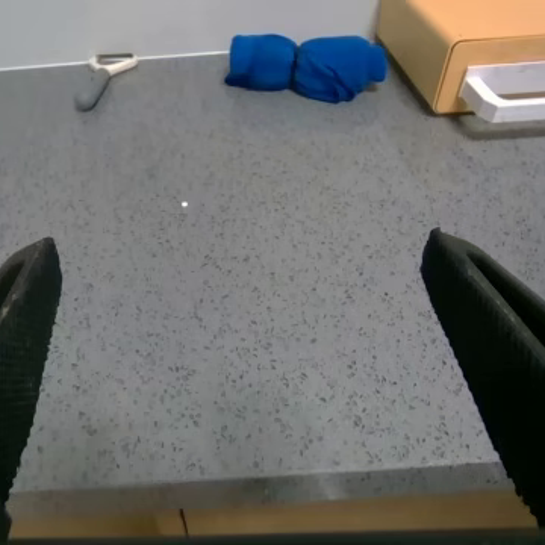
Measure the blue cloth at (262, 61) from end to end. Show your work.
Actual span ≈ 6.9 cm
Edge pixels: (230, 57), (292, 66)
Span in the image = √((292 − 230)² + (66 − 57)²) = 63 px
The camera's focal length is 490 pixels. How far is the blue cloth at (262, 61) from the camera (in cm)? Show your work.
Depth = focal length × actual span ÷ span in the image = 490 × 6.9 ÷ 63 = 53.7 cm
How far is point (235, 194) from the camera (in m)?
0.429
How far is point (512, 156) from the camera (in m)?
0.446
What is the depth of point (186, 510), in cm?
26.6
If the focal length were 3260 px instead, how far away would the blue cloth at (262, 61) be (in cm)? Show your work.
Depth = focal length × actual span ÷ span in the image = 3260 × 6.9 ÷ 63 = 357.0 cm
